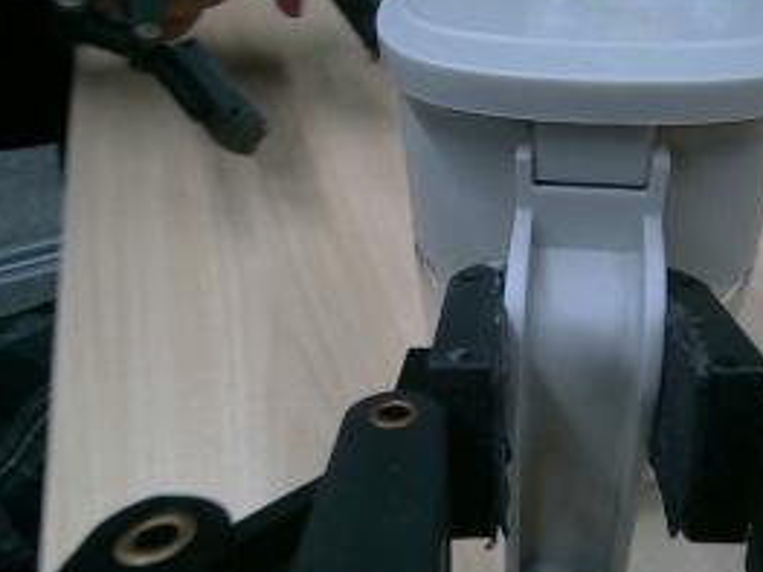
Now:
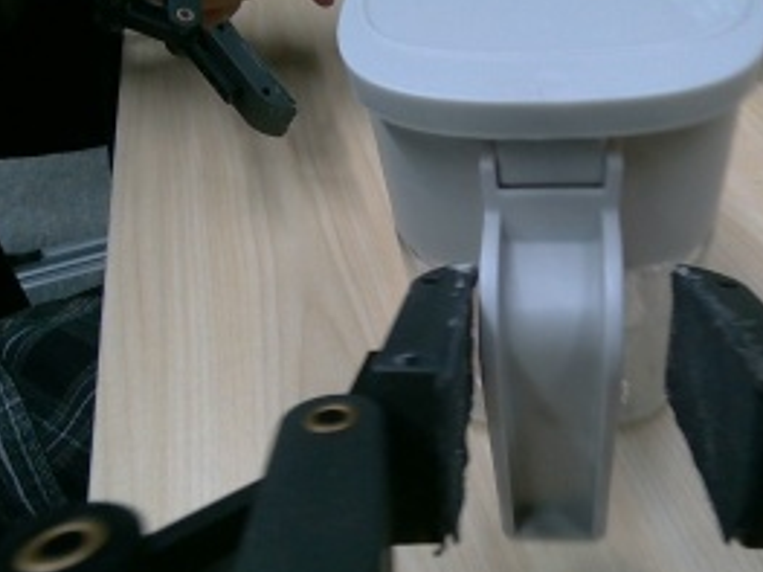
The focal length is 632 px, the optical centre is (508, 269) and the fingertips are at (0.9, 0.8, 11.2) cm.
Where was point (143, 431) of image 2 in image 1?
[102, 467]
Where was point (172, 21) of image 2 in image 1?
[135, 38]
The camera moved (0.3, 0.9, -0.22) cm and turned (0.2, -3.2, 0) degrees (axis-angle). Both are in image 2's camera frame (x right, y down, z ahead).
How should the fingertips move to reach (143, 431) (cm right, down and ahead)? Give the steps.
In image 1: (102, 467)
Lens distortion: small
With the camera's turn undone = (102, 467) rotated by (-0.2, 3.2, 0) degrees = (150, 463)
Parallax in y = 463 - 431 = 32 px
Pixels from centre = 463 - 269 = 194 px
Depth = (focal length * move down - pixels from centre * move ahead) / parallax = (632 * 0.9 - 194 * (-0.22)) / 32 = (568.8 - (-42.68)) / 32 = 611.48 / 32 = 19.1 cm
Right of the camera = (x - centre x) * depth / focal length = (143 - 508) * 19.1 / 632 = -11.0 cm
Down from the camera = (y - centre y) * depth / focal length = (431 - 269) * 19.1 / 632 = 4.9 cm
From the fingertips = (right, down, depth) - fingertips = (-11.0, 4.9, 19.1) - (0.9, 0.8, 11.2) = (-11.9, 4.1, 7.9) cm
Between the fingers? no
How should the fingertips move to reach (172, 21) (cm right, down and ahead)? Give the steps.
In image 1: (135, 38)
Lens distortion: small
With the camera's turn undone = (135, 38) rotated by (-0.2, 3.2, 0) degrees = (182, 47)
Parallax in y = 47 - 21 = 26 px
Pixels from centre = 47 - 269 = -222 px
Depth = (focal length * move down - pixels from centre * move ahead) / parallax = (632 * 0.9 - (-222) * (-0.22)) / 26 = (568.8 - 48.84) / 26 = 519.96 / 26 = 20.0 cm
Right of the camera = (x - centre x) * depth / focal length = (172 - 508) * 20.0 / 632 = -10.6 cm
Down from the camera = (y - centre y) * depth / focal length = (21 - 269) * 20.0 / 632 = -7.8 cm
From the fingertips = (right, down, depth) - fingertips = (-10.6, -7.8, 20.0) - (0.9, 0.8, 11.2) = (-11.5, -8.6, 8.8) cm
Between the fingers? no
